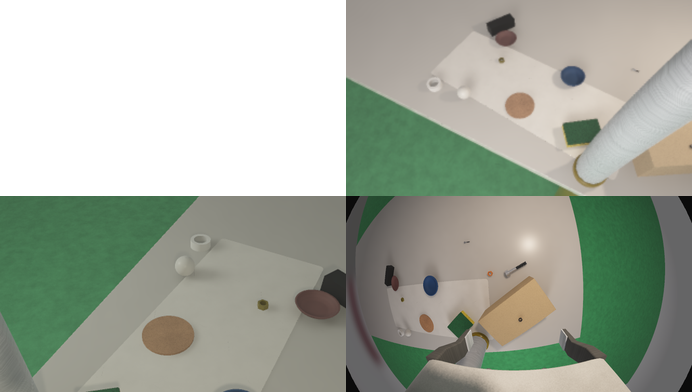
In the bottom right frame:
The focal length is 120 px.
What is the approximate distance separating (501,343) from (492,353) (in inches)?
48.79

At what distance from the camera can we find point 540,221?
1.159 ft

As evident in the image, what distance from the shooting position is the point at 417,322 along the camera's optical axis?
0.414m

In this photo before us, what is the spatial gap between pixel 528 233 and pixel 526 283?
0.190 meters

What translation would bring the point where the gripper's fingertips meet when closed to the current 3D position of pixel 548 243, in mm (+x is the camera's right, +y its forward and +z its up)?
(108, 245, 228)

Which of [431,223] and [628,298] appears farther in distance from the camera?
[628,298]

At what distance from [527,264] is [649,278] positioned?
2753 millimetres

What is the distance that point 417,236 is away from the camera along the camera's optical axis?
12.97 inches

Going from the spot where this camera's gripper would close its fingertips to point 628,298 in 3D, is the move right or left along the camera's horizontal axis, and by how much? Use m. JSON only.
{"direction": "right", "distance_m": 1.779}

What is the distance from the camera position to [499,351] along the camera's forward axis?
1.362m

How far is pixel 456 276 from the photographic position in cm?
38.2

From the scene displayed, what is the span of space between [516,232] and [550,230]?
4.70 inches

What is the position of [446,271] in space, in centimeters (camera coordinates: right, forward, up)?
(-27.6, 37.5, 8.6)

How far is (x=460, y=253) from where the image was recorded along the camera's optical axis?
1.198 feet

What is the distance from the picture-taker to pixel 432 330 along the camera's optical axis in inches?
16.57

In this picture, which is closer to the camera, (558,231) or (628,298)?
(558,231)

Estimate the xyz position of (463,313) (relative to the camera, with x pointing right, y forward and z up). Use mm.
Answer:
(-209, 398, -71)

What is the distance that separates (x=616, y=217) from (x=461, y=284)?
209.1cm

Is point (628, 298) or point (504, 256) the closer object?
point (504, 256)

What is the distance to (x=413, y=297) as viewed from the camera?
387 mm

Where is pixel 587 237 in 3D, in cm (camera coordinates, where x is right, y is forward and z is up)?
(79.9, 109.6, 66.0)

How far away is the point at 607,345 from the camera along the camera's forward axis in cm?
147.8

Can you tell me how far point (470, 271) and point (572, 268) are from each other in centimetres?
37.4

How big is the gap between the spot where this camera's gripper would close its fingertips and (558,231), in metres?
0.392
